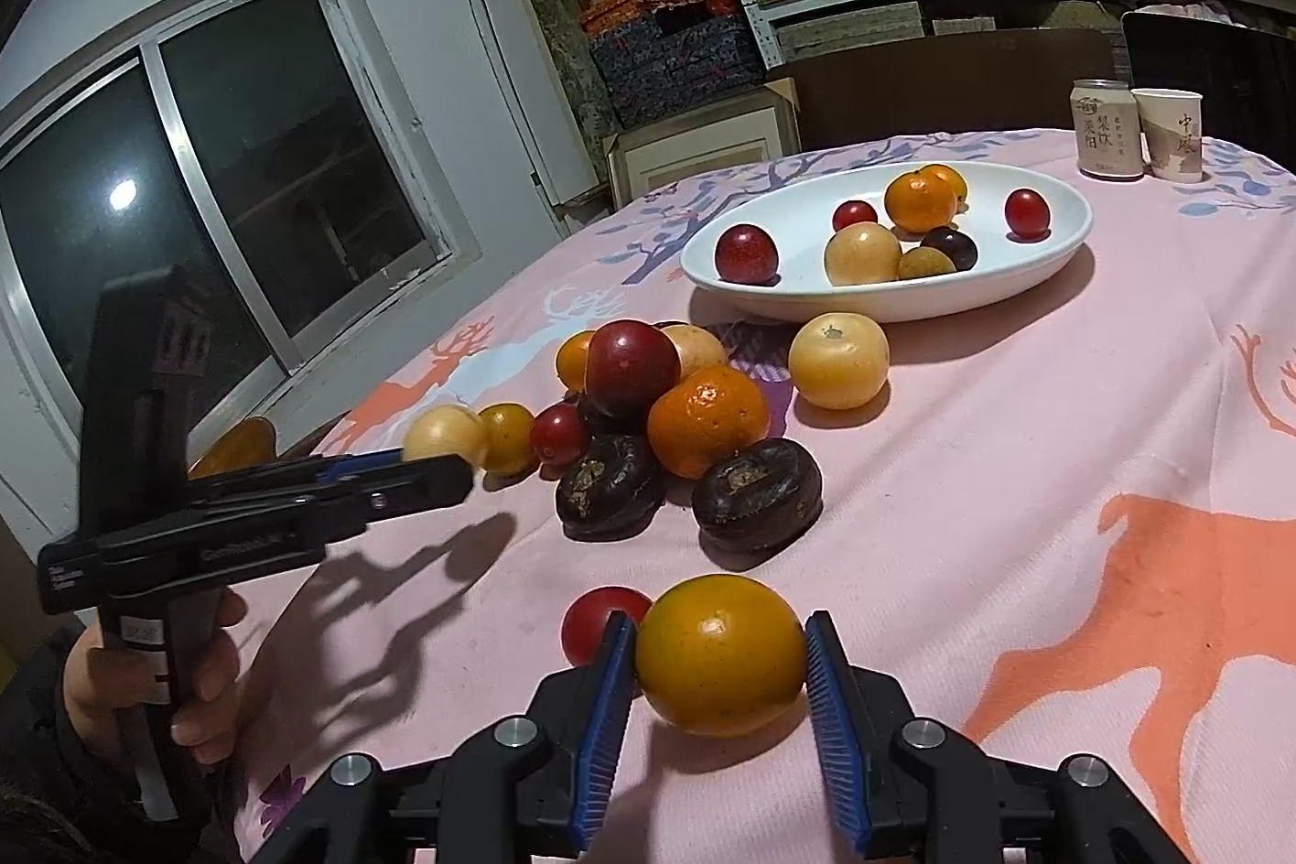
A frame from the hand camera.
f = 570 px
Query: How wide does the hand have to open to take the dark fruit @ (x=756, y=499), in cm?
Result: approx. 4.2 cm
Query: depth of the white oval dish @ (x=792, y=213)
I need it in cm.
Result: approx. 39.4 cm
Query: Tell me the distance between the dark fruit @ (x=756, y=499) and the can @ (x=1107, y=119). I need it in cm.
Result: approx. 46.7 cm
Query: What's the depth of the can @ (x=1107, y=119) in this frame, in cm?
Result: approx. 31.6 cm
Query: distance from camera to the dark fruit @ (x=756, y=499), in cm?
Result: approx. 17.3 cm
